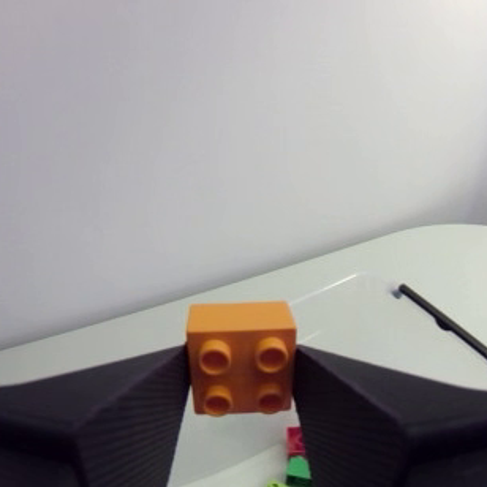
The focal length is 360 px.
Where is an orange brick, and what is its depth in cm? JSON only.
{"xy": [242, 334], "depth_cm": 9.6}
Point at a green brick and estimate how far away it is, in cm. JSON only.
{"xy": [298, 468], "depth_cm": 29.9}
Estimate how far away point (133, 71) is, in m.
0.38
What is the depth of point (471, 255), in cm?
61.4
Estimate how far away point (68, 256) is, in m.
0.46
